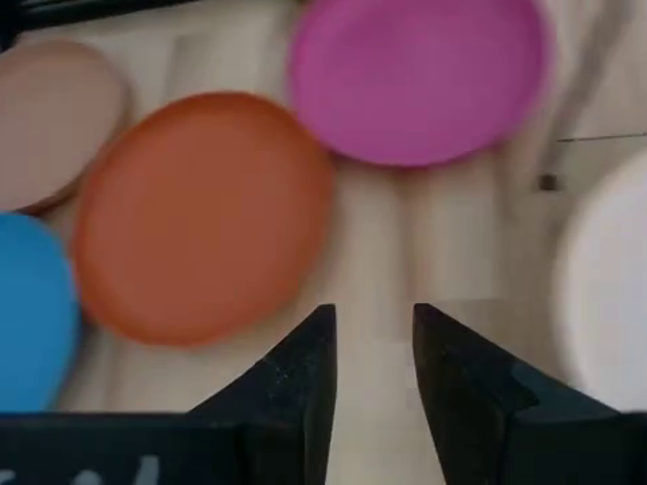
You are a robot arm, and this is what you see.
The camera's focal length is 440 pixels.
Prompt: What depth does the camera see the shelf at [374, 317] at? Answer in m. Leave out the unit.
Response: 0.283

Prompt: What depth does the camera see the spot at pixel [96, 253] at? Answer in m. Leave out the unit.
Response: 0.341

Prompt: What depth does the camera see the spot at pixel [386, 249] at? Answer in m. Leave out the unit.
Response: 0.298

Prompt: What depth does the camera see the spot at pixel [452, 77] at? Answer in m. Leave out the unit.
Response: 0.329

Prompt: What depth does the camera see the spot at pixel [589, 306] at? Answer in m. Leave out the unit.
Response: 0.192

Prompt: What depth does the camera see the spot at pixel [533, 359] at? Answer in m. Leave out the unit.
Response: 0.251

